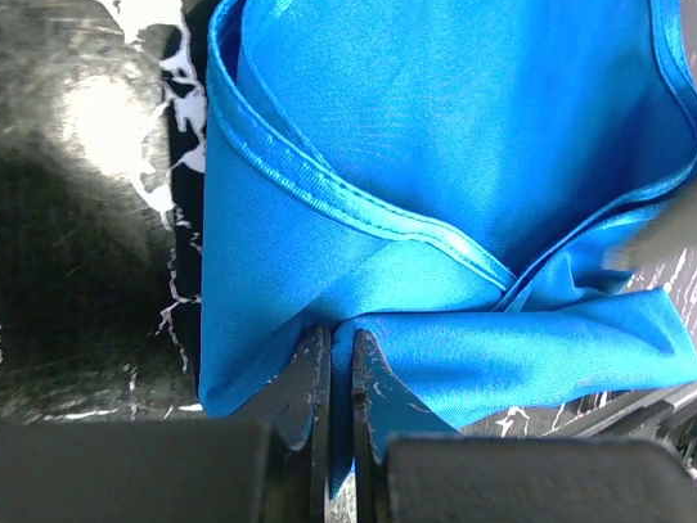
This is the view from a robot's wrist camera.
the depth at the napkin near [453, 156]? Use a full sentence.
The camera is separated from the napkin near [453, 156] by 0.168 m.
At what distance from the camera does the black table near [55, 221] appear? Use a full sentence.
The distance from the camera to the black table near [55, 221] is 0.101 m.
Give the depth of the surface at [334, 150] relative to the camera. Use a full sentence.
The surface at [334, 150] lies at roughly 0.140 m from the camera.
